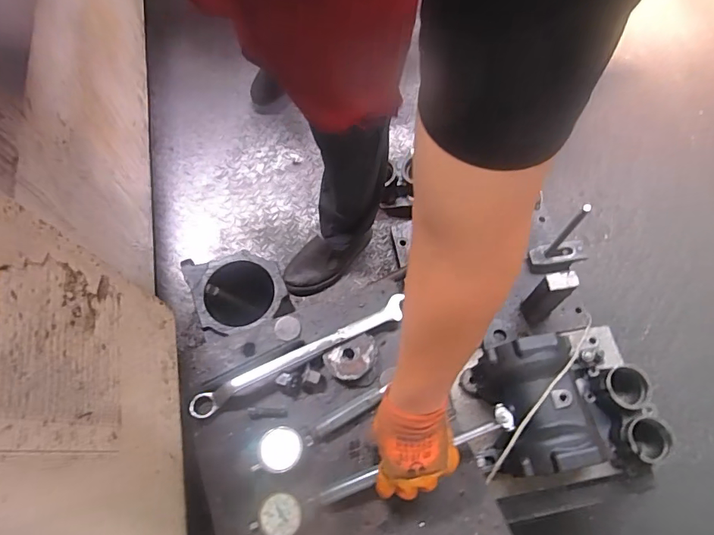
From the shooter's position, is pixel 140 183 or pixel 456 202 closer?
pixel 456 202

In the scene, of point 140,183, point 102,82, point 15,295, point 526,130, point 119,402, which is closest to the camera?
point 526,130

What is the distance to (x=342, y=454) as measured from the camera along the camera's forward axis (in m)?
0.62

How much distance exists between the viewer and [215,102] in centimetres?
135.0

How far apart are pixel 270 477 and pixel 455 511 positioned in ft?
0.80

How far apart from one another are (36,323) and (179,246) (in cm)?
83.0

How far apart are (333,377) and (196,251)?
0.66 m

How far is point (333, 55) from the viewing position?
61.3cm

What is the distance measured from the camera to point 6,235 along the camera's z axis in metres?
0.35

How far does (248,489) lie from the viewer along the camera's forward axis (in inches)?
23.69

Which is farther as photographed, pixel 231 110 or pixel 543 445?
pixel 231 110

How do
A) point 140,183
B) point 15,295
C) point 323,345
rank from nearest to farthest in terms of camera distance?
point 15,295 → point 323,345 → point 140,183

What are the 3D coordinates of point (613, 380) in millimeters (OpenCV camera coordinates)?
(543, 240, 977)

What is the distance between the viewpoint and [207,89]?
4.458 ft

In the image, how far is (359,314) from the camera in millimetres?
706

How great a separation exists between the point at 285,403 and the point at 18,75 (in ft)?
1.92

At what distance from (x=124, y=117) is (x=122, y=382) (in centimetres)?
77.2

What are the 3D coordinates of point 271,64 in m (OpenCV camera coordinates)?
(-0.116, -0.278, 0.630)

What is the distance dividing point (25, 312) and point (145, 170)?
84.5 cm

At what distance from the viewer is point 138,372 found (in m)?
0.52

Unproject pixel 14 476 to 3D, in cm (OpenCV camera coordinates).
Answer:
(-23.5, 14.3, 31.7)

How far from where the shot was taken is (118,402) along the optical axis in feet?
1.53

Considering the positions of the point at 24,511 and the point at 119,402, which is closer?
the point at 24,511
